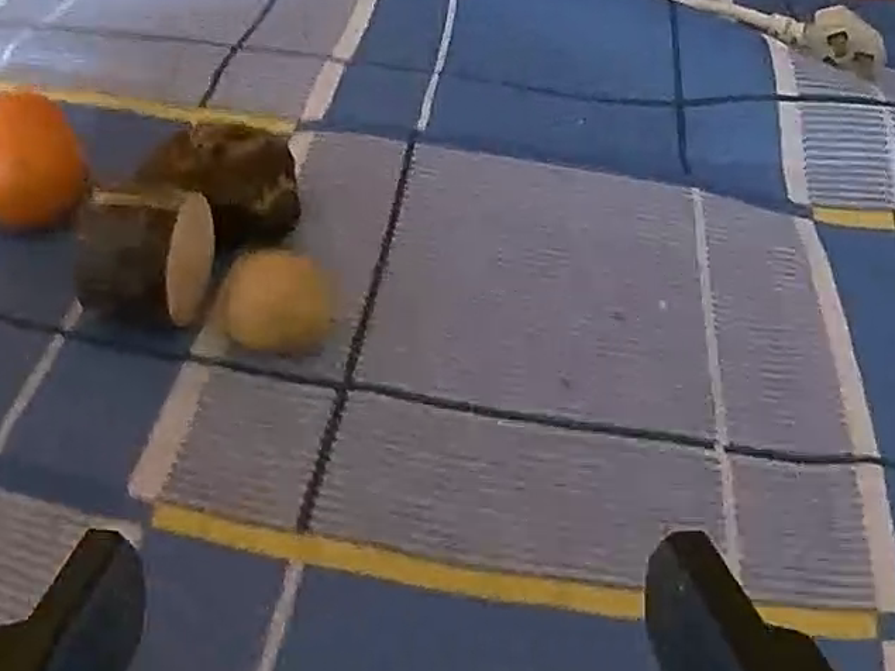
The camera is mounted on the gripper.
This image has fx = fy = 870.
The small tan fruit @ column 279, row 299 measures 0.03 m across.
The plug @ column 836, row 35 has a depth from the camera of 0.33 m.
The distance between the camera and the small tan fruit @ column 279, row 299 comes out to 0.21 m.
